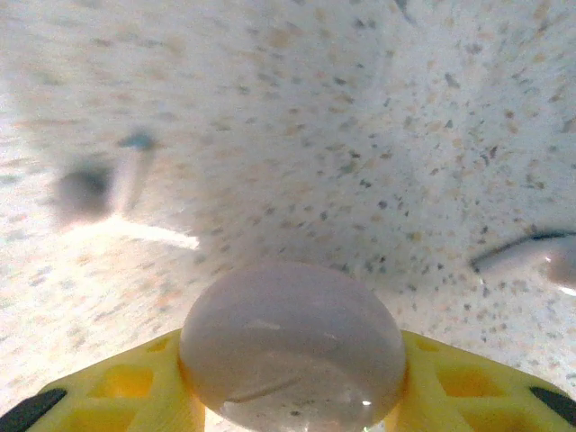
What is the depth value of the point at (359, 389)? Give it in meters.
About 0.07 metres
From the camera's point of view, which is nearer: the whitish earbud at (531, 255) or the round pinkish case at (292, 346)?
The round pinkish case
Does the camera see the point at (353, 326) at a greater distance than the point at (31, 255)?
No
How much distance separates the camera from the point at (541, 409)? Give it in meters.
About 0.06 metres
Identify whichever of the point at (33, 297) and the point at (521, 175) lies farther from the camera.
The point at (33, 297)
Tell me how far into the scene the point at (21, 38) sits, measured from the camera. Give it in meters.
About 0.08 metres
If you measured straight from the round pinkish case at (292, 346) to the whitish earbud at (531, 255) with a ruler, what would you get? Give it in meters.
About 0.07 metres
